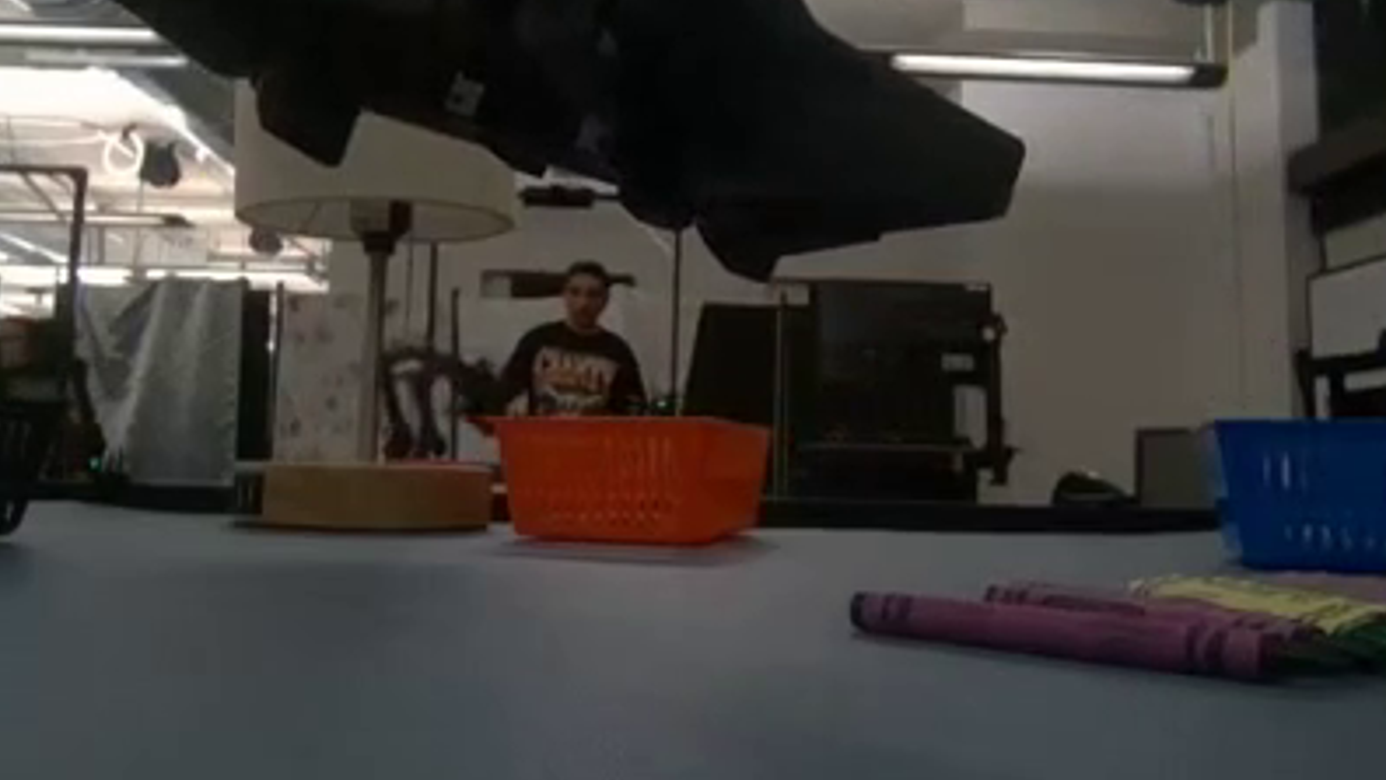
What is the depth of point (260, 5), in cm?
34.2
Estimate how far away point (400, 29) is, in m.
0.315
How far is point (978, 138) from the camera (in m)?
0.269
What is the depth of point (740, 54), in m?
0.268
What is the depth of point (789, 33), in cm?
27.2
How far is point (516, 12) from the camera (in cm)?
22.5
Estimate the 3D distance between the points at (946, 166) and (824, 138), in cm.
2.9
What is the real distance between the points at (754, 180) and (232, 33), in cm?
17.7
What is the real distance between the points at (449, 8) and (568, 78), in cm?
10.0
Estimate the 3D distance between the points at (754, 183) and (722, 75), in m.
0.028
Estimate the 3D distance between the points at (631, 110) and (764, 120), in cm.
4.4
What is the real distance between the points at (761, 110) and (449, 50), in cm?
9.0
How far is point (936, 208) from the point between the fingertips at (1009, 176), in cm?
2.3
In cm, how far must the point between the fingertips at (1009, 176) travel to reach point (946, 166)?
2.4
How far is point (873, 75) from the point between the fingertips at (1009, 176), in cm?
4.4
